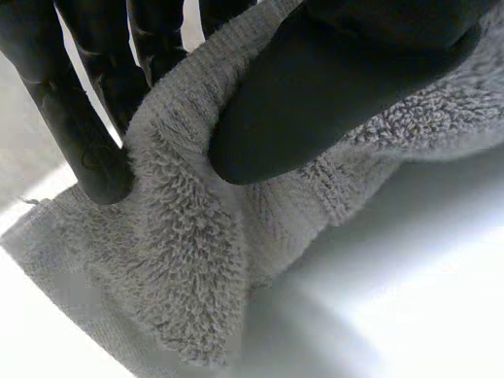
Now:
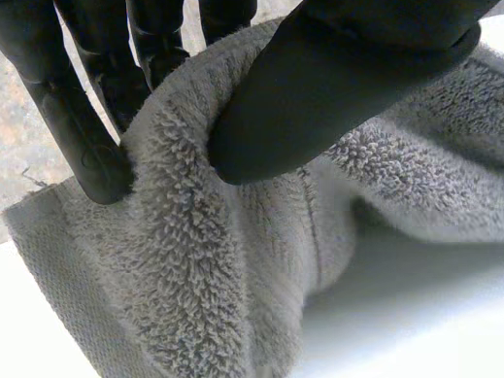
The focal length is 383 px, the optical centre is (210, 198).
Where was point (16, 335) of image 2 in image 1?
out of view
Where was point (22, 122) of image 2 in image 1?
out of view
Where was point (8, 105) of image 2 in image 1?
out of view
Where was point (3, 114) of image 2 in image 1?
out of view
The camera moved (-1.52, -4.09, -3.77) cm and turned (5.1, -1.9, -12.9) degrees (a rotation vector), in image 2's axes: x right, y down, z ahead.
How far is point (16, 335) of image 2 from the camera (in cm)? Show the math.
In image 1: out of view, so can't triangulate
Depth by eye ≈ 42.4 cm
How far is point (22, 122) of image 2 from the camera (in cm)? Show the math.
In image 1: out of view, so can't triangulate
Depth by eye ≈ 55.1 cm
